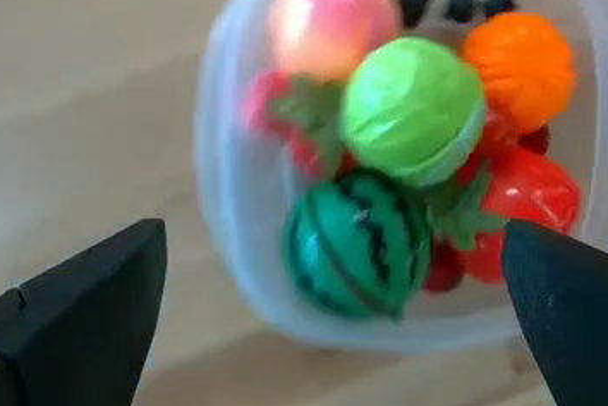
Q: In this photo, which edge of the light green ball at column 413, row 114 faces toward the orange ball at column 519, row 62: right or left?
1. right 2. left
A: 1
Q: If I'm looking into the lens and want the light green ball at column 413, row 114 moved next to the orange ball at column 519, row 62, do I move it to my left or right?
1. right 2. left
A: 2
